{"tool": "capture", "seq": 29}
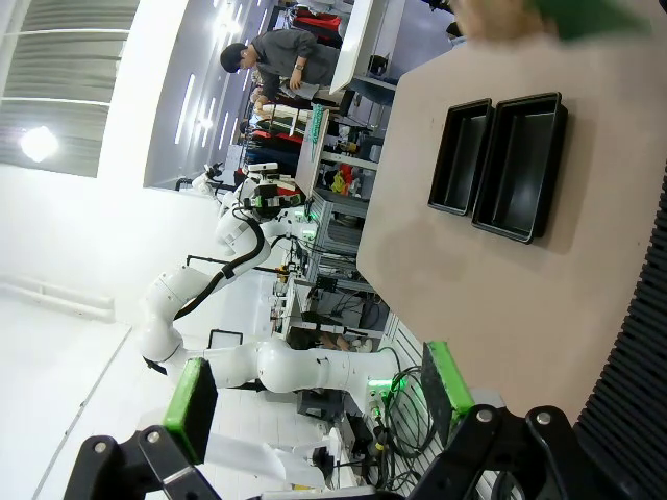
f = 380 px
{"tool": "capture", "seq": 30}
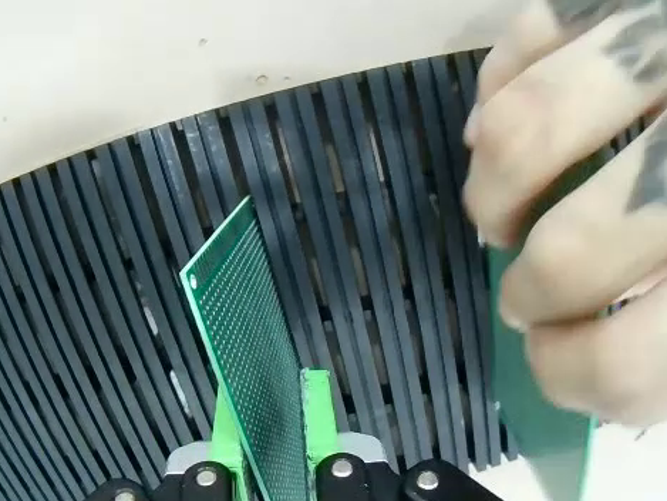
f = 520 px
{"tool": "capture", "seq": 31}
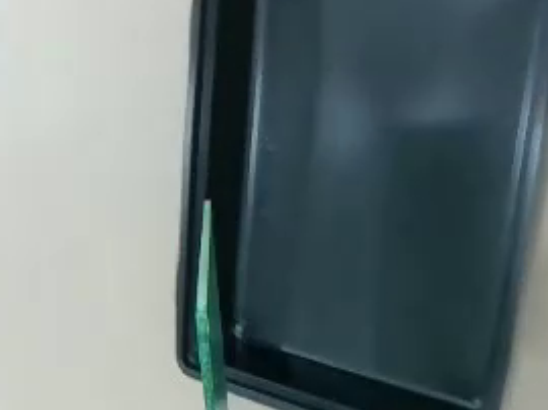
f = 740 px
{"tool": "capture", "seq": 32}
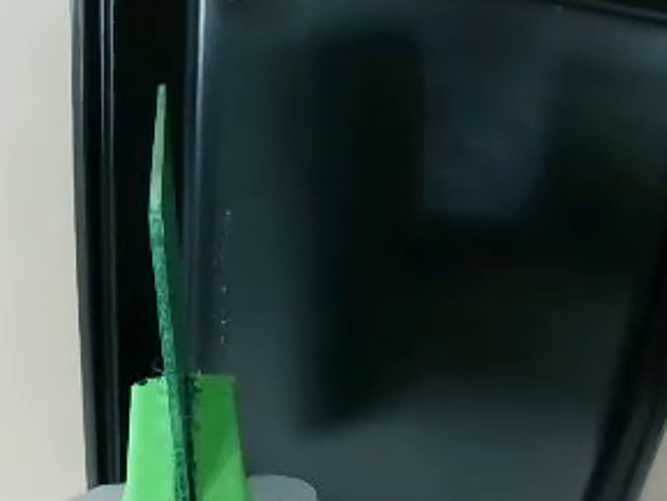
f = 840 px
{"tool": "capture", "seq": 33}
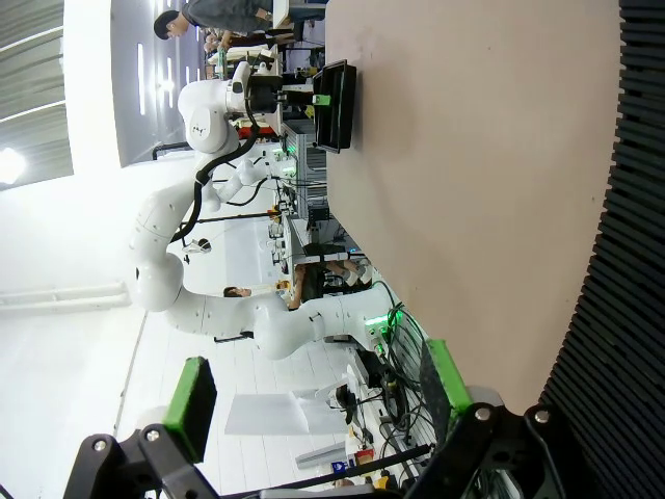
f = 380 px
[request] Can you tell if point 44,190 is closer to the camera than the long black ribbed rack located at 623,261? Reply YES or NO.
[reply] NO.
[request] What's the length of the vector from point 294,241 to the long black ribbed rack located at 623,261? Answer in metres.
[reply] About 2.6m.
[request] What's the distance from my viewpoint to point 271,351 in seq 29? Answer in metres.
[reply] About 0.9m.
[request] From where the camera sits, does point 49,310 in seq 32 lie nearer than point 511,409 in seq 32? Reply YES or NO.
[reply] NO.
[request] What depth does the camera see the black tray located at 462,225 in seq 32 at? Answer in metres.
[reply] About 0.2m.
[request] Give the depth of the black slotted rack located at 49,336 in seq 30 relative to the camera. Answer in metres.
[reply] About 0.2m.
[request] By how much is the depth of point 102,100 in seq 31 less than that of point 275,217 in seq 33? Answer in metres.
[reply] 2.6m.
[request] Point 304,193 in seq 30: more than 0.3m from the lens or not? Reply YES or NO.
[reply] NO.
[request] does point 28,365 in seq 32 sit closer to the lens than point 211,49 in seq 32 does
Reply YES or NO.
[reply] NO.
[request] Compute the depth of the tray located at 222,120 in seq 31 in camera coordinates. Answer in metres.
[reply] About 0.3m.
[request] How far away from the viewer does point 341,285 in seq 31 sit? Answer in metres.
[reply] About 0.3m.
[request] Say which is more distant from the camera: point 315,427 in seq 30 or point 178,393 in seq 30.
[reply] Point 178,393 in seq 30.
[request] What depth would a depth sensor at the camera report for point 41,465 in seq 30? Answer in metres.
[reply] About 0.2m.
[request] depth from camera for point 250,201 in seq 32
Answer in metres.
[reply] About 0.2m.
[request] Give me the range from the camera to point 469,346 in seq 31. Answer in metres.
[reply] About 0.3m.
